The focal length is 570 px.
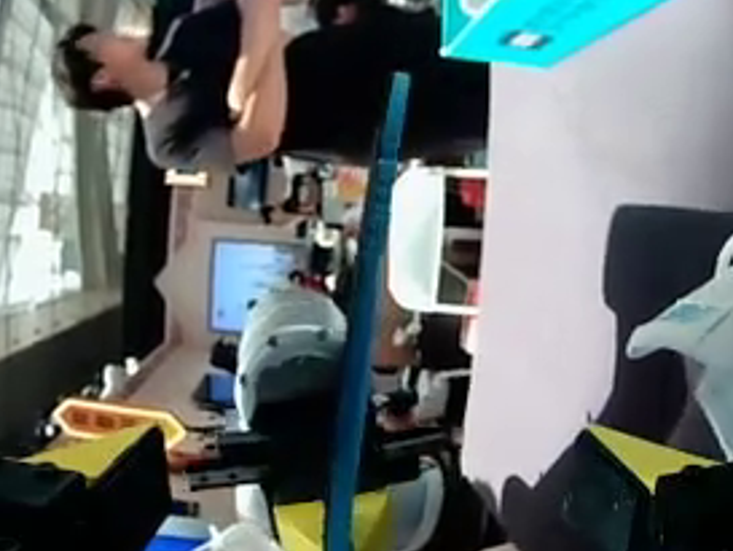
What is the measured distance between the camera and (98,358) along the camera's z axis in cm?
692.8

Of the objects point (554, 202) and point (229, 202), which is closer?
point (554, 202)

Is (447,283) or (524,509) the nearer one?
(524,509)

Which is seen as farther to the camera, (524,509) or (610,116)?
(524,509)

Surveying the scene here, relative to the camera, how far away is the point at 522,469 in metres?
0.712

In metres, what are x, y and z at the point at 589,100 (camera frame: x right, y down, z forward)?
(0.248, -0.191, 0.572)

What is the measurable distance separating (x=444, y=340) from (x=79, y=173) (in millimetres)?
5906

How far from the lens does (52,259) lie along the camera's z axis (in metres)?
6.351

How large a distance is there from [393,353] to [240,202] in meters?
4.663

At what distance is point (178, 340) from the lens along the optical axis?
23.398ft

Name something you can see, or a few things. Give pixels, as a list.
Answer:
- insole [358,372]

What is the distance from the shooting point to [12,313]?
5667mm

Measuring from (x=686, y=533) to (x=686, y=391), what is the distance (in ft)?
1.284

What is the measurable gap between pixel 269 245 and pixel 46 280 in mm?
2908

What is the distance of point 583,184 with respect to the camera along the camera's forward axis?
589 mm

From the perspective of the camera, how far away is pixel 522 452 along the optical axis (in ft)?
2.366

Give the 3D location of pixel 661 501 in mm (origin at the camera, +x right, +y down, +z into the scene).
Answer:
(45, 36, 74)

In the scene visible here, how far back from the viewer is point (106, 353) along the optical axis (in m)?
7.054
